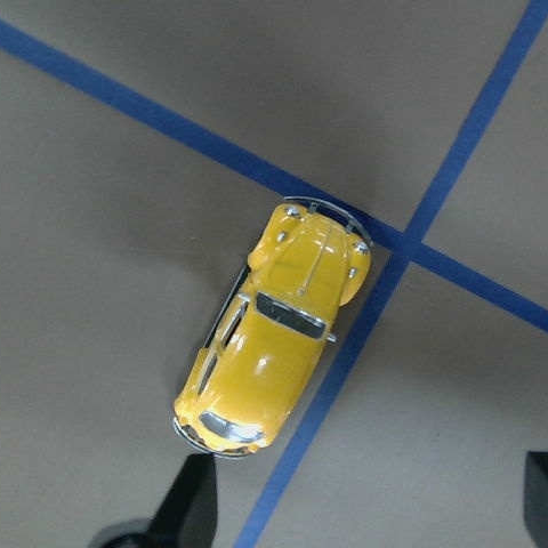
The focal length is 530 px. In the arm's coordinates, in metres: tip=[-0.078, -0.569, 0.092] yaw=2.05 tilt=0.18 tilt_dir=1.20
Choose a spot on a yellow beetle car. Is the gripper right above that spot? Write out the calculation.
Yellow beetle car: at (308, 265)
Where the gripper would land: (334, 347)
Offset right in the image ≈ -0.014 m
Offset up in the image ≈ 0.048 m
Image right, in the arm's axes = (cos(yaw), sin(yaw)) = (cos(2.05), sin(2.05)) = (-0.461, 0.887)
Image up, in the arm's axes = (-sin(yaw), cos(yaw)) = (-0.887, -0.461)
Move = offset right · image right + offset up · image up = -0.014 · (-0.461, 0.887) + 0.048 · (-0.887, -0.461) = (-0.036, -0.035) m
Goal = tip + move = (-0.078, -0.569) + (-0.036, -0.035) = (-0.114, -0.604) m
Distance to move = √((-0.036)² + (-0.035)²) = 0.050 m
Lined up (within 0.02 m)? 0.050 ≥ 0.02, so no
